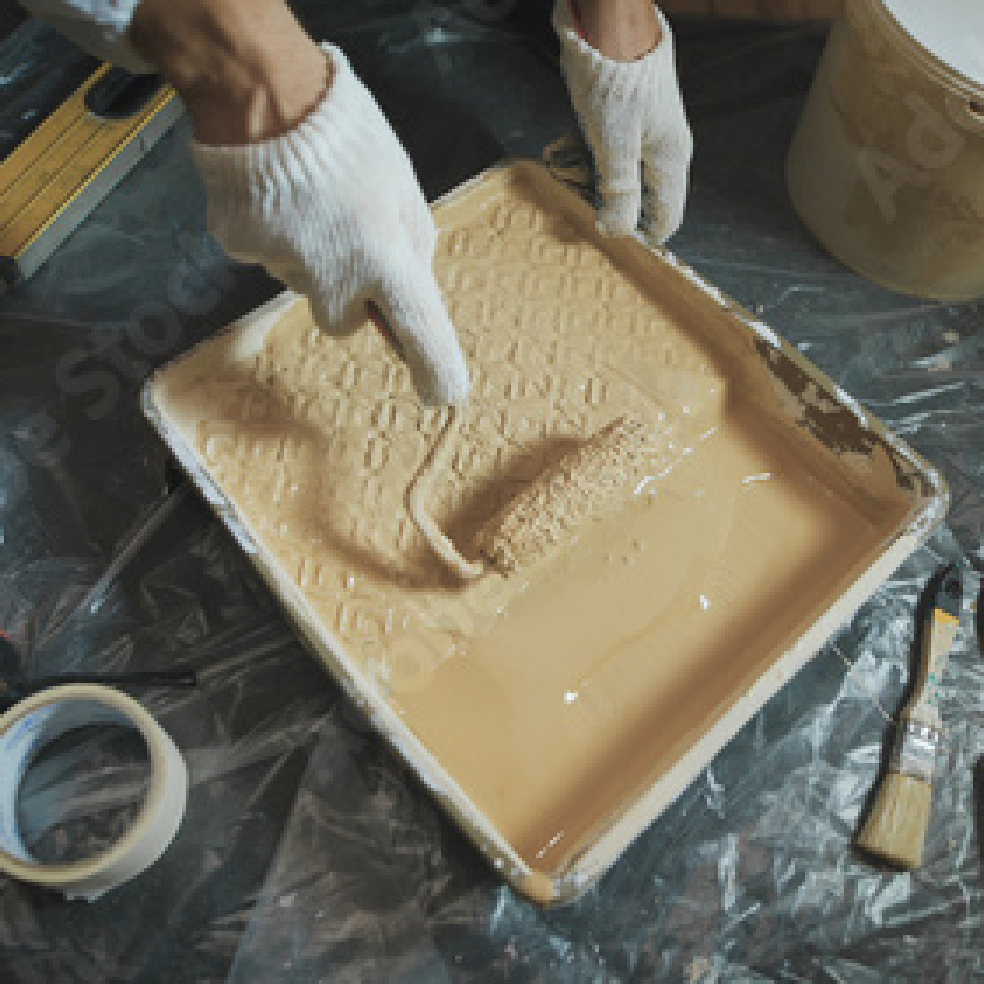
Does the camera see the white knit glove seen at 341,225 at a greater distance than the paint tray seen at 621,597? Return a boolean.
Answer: False
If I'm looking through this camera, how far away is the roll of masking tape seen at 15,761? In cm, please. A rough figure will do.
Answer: Approximately 58 cm.
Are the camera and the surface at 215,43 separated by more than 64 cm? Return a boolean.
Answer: False
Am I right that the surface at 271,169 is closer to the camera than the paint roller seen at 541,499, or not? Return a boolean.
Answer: True
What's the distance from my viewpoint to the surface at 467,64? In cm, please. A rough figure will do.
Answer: Approximately 88 cm.
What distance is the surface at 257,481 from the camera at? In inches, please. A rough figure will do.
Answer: Approximately 25 in.
